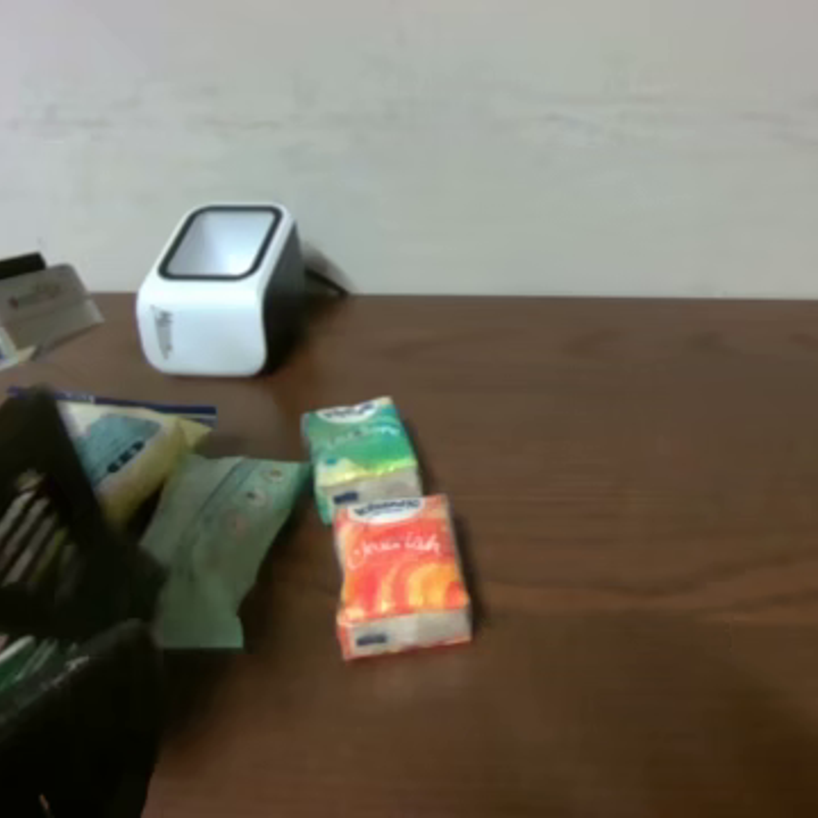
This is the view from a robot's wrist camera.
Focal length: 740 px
> Estimate the left/right move needed to align the gripper with the pale green pouch located at (226, 501).
It's 13.5 cm left.
> Estimate the left/right move needed to align the gripper with the packet located at (403, 612).
4.7 cm left to line up with the packet located at (403, 612).
> Give the depth of the pale green pouch located at (226, 501) relative to the camera.
33.3 cm from the camera.
